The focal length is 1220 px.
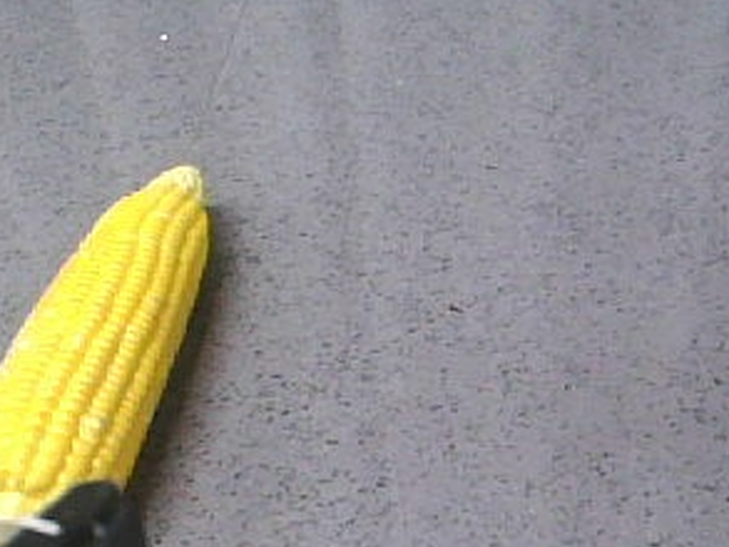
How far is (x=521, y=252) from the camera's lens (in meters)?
0.482

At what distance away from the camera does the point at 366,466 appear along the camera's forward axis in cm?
40.0

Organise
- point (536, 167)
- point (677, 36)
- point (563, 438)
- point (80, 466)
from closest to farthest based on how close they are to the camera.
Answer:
point (80, 466)
point (563, 438)
point (536, 167)
point (677, 36)

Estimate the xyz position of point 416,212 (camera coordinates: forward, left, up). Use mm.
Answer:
(508, -22, 25)

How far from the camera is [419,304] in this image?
461 mm

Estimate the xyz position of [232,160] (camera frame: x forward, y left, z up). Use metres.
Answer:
(0.549, 0.058, 0.051)

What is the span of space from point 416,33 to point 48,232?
0.222 meters

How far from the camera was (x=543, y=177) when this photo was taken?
52.0 cm

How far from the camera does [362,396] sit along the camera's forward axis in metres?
0.425

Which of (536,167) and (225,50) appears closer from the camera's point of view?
(536,167)

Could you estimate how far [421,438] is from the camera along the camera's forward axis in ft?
1.337

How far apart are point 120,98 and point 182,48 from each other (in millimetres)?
52

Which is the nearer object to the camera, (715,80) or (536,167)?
(536,167)

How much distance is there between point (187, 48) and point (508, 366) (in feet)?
0.945

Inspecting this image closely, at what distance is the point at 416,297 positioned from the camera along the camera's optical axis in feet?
1.525

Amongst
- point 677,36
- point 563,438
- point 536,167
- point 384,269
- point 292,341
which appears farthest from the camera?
point 677,36

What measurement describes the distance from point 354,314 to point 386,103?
15.3 cm

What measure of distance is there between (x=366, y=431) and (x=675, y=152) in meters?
0.207

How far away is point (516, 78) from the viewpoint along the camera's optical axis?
588 mm

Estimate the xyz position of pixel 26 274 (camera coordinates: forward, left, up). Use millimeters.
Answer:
(494, 132, 0)

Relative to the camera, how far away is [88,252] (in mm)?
435

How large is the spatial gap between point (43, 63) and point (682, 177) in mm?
326

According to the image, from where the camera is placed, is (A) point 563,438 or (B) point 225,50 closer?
(A) point 563,438
